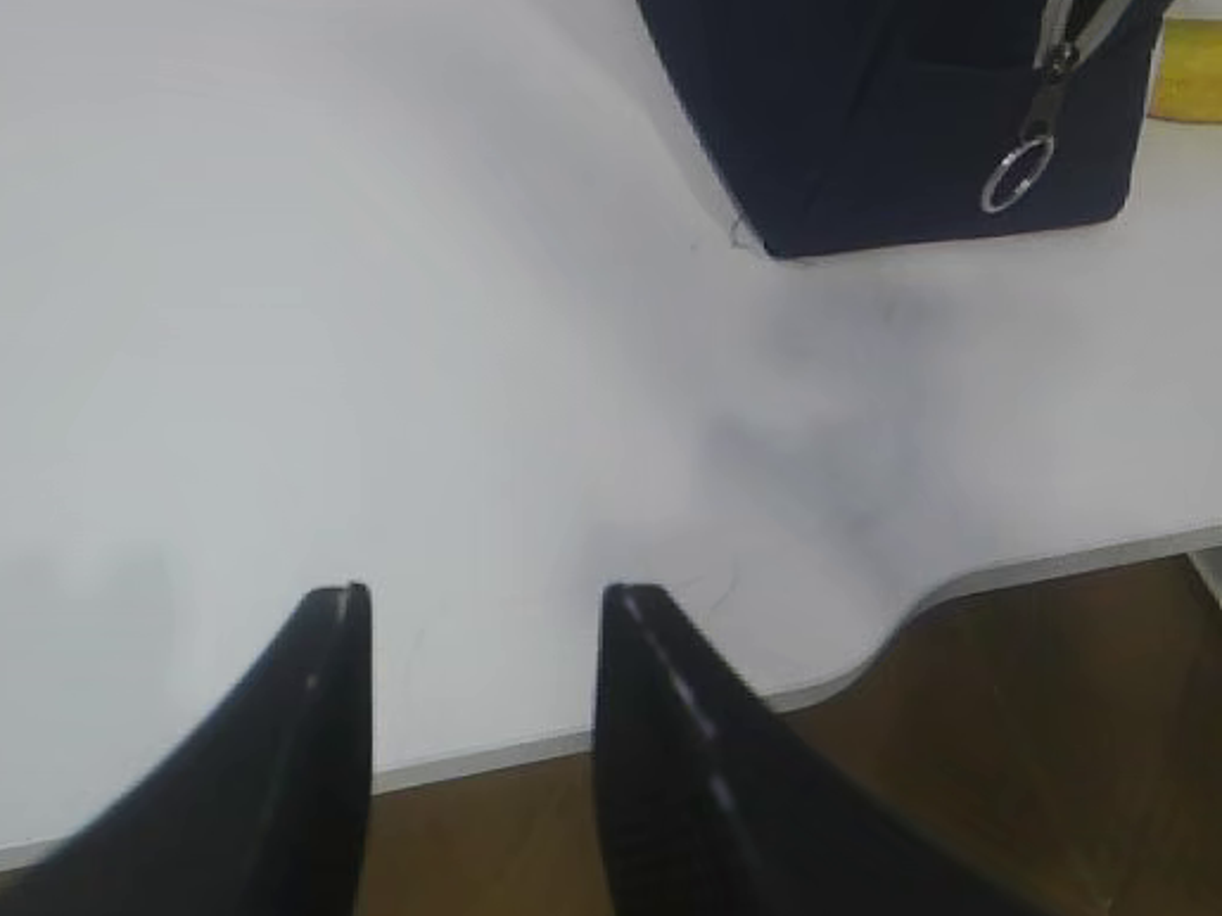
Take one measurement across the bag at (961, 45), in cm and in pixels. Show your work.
True size: about 19.3 cm
Endpoints: (658, 45), (1154, 45)
Size in pixels = 1154 - 658 = 496 px
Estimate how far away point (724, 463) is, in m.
0.407
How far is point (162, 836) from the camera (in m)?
0.074
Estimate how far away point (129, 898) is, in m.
0.066
